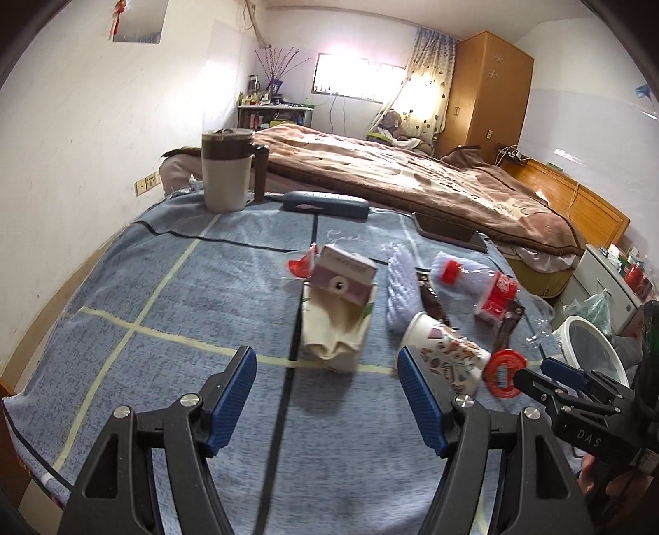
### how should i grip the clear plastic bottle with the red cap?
grip it gently around the body, since thin plastic can crumple if squeezed hard.

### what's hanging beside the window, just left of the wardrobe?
a patterned curtain

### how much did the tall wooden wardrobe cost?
can't tell from the photo

### depth from camera for the point located at (144, 288)
Give it in inches.
8.7 inches

